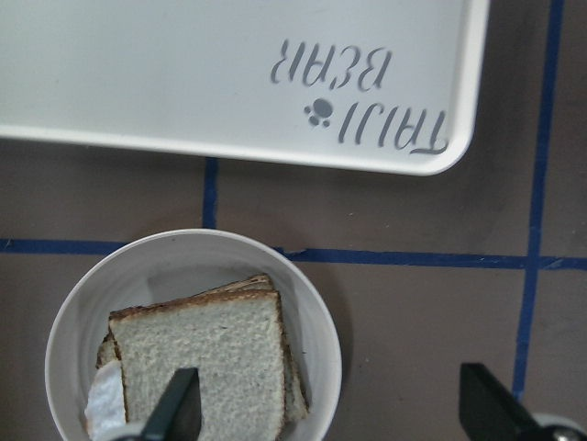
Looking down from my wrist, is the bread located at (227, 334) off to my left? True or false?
True
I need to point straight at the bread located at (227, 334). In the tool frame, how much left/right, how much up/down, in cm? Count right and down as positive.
(-5.8, 3.2)
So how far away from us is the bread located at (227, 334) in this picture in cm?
28.5
